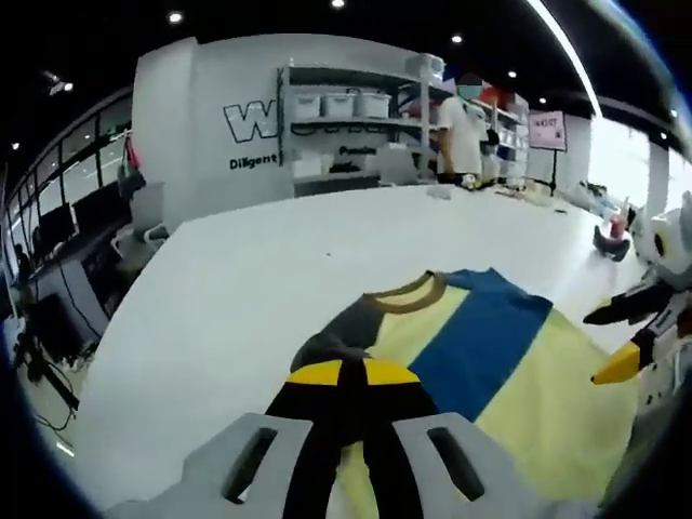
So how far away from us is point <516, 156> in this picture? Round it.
Approximately 11 feet

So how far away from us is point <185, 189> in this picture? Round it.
Approximately 6 feet

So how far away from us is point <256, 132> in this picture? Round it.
Approximately 7 feet

